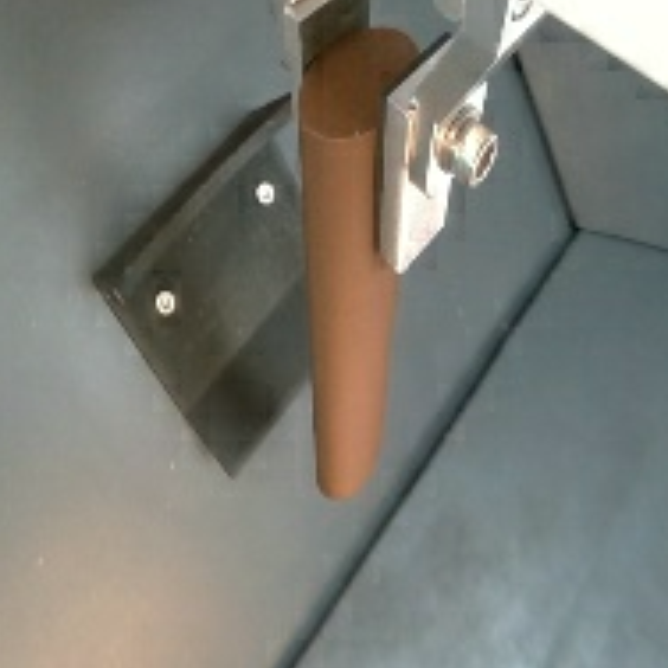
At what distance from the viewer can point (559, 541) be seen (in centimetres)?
39.2

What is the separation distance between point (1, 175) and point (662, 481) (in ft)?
1.471

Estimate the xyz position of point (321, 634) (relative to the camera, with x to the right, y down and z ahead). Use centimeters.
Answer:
(-0.8, 15.0, 37.5)

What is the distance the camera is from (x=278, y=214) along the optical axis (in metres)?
0.337

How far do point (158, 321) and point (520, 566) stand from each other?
0.890ft

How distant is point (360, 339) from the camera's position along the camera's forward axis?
0.166 metres

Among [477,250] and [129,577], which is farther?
[477,250]

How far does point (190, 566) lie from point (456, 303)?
23.5cm

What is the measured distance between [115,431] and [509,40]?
0.873 feet

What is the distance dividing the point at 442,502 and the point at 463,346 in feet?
0.304

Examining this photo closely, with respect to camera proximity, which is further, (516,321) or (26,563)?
(516,321)

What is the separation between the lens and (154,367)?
1.010 feet

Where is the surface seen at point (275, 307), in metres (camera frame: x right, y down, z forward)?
(-0.036, -0.013, 0.340)

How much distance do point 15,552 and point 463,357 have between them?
0.311 m

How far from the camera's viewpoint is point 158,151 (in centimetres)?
30.5

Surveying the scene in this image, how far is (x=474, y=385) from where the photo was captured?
44.4 centimetres

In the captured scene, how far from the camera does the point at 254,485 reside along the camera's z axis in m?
0.352

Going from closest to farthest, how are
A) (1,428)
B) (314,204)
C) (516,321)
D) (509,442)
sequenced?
(314,204) < (1,428) < (509,442) < (516,321)

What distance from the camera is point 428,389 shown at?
16.48 inches

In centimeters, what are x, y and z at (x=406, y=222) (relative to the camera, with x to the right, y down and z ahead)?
(1.7, -1.9, 12.6)

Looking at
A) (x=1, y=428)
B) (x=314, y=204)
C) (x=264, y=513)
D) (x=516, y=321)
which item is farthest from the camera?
(x=516, y=321)

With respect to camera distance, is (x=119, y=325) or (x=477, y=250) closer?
(x=119, y=325)

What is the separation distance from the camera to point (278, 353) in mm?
329
